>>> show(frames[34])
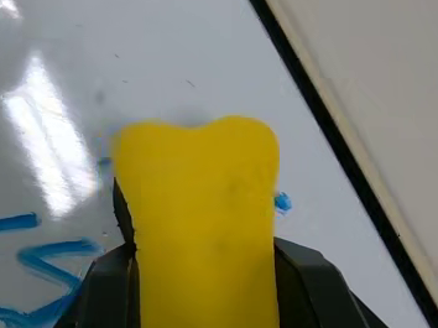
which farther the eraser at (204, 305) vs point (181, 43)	Point (181, 43)
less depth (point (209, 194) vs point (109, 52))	Point (209, 194)
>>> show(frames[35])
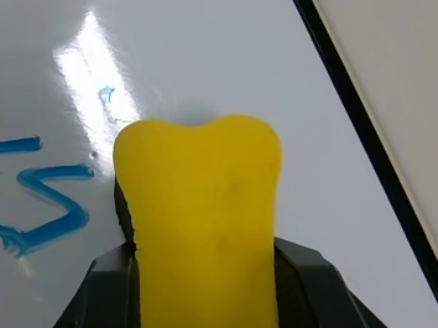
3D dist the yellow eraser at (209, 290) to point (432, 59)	9.3 centimeters
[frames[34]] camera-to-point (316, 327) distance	7.1 centimeters
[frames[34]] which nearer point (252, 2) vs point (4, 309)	Point (4, 309)
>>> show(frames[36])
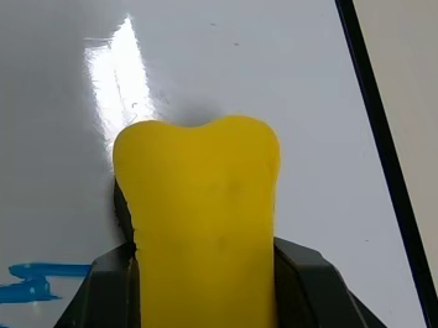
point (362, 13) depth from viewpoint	13.3 centimeters
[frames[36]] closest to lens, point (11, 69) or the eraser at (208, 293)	The eraser at (208, 293)
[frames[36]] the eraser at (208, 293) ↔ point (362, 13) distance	8.7 centimeters
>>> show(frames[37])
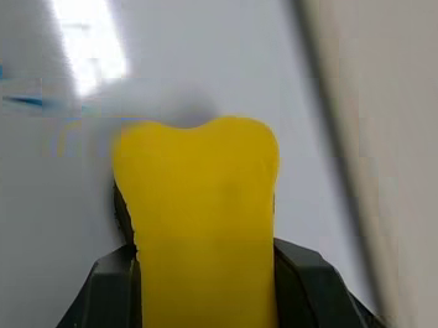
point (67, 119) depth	10.4 centimeters
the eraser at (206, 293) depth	8.2 centimeters
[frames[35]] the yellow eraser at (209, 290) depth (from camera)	8.3 centimeters
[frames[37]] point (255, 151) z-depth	9.5 centimeters
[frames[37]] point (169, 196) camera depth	8.8 centimeters
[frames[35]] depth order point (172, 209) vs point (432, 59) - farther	Point (432, 59)
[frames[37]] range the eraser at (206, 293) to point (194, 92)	4.9 centimeters
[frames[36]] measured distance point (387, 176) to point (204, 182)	5.8 centimeters
